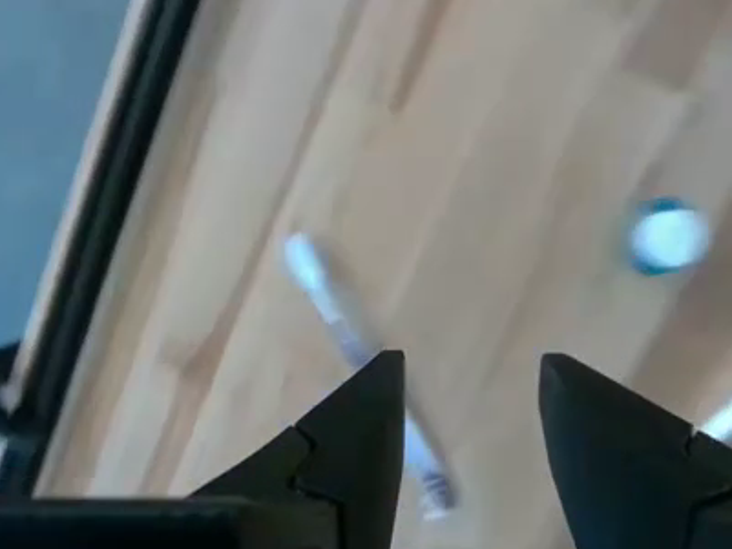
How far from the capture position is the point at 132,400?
41.0cm

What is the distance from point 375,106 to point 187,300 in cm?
17.2

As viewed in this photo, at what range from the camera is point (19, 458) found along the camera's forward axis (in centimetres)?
42.4

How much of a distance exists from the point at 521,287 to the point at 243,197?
0.177 metres

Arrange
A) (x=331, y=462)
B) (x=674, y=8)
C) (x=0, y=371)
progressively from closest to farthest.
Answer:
(x=331, y=462) → (x=674, y=8) → (x=0, y=371)

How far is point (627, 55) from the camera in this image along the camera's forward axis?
301 millimetres

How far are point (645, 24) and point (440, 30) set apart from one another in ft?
0.355

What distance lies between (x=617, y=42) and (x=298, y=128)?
18.5 cm

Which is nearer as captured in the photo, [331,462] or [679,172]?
[331,462]

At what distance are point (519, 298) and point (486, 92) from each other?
11.6 cm

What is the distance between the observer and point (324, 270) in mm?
358

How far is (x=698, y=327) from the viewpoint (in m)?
0.302

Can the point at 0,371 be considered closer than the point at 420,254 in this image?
No

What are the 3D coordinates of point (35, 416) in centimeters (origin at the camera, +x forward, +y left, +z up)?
(41.8, 22.3, -9.7)

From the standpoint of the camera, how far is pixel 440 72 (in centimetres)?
33.0

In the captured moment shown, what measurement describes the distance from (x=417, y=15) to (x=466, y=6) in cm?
2.8

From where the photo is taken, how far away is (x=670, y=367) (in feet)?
1.011

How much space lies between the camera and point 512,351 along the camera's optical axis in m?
0.333

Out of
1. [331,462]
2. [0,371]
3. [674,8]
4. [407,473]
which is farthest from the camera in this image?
[0,371]

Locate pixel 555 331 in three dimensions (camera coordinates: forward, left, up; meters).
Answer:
(0.325, -0.107, -0.032)

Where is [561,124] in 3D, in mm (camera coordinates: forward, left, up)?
(314, -106, 81)

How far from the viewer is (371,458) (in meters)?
0.072

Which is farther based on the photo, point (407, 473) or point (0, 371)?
point (0, 371)
